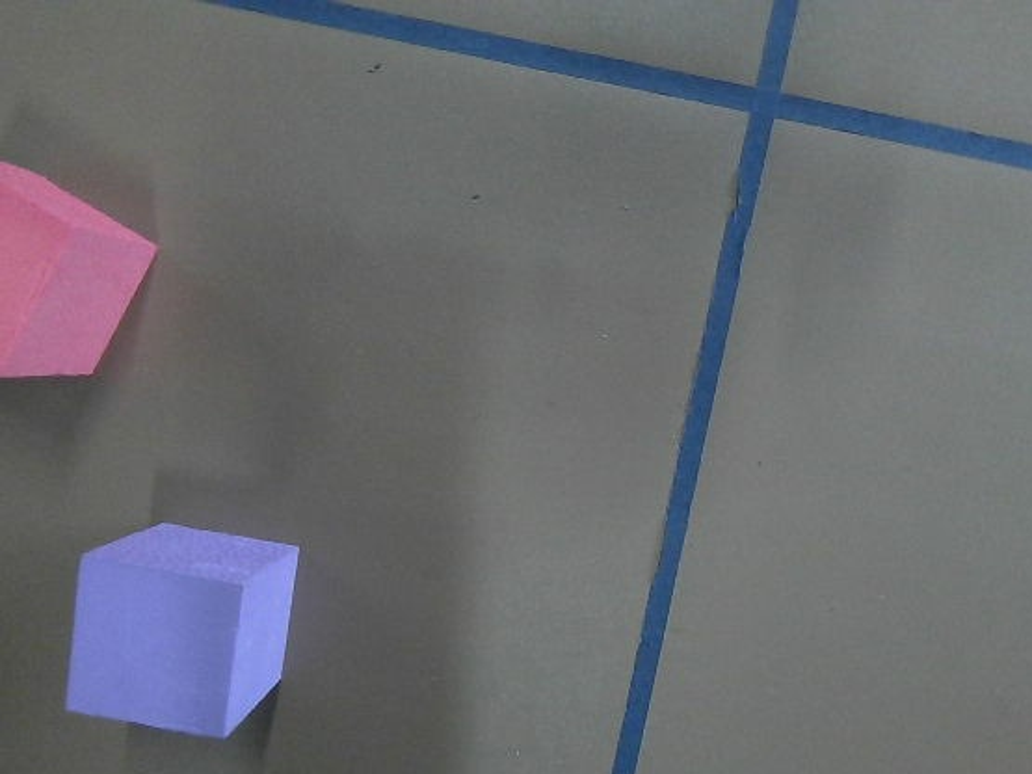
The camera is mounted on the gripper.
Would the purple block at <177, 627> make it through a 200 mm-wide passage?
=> yes
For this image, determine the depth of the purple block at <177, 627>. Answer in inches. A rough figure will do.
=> 12 in
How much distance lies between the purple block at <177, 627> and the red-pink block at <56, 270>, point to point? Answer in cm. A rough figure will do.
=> 13 cm
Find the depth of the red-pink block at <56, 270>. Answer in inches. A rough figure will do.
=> 12 in
